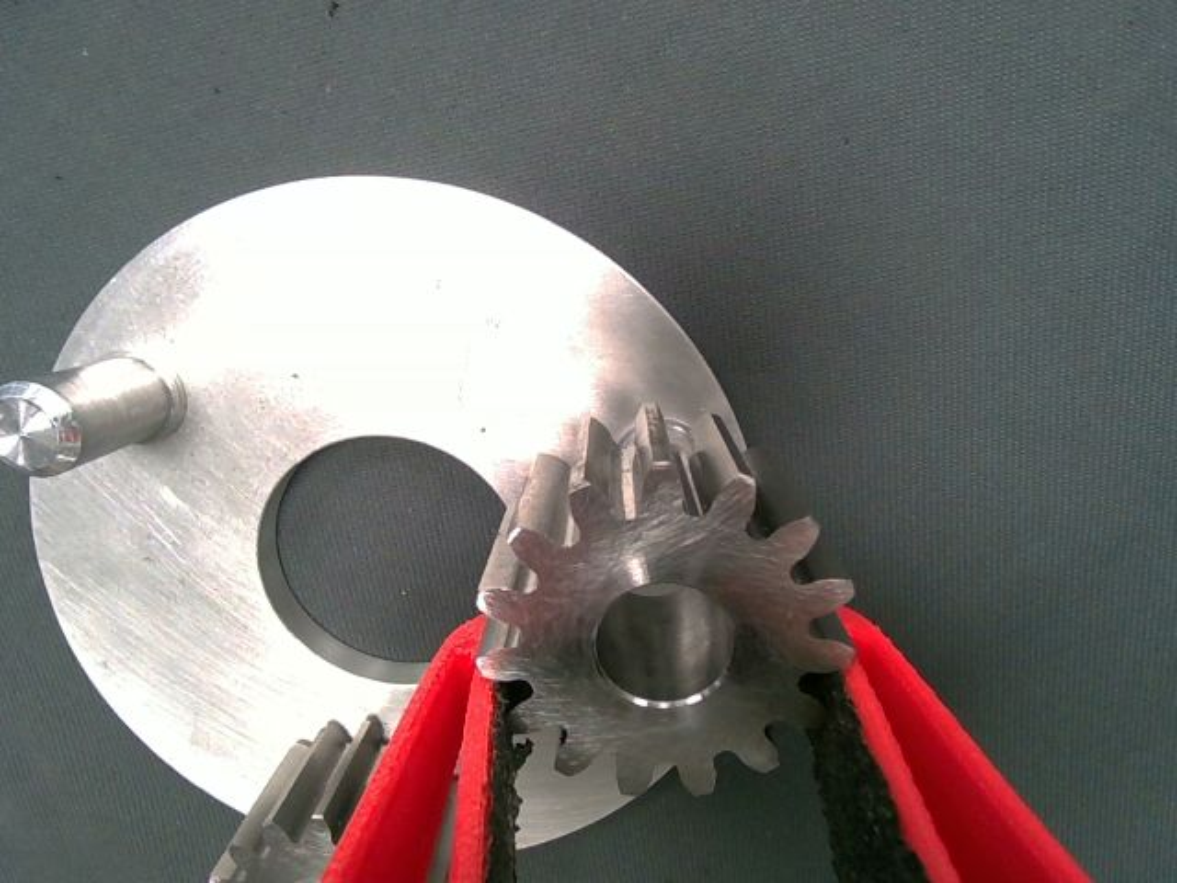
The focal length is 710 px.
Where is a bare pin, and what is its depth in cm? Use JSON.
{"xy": [83, 411], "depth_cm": 10.3}
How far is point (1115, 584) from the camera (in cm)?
13.6
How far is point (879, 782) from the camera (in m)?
0.07
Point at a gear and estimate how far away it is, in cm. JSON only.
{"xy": [672, 635], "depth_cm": 8.1}
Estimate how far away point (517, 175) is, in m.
0.12
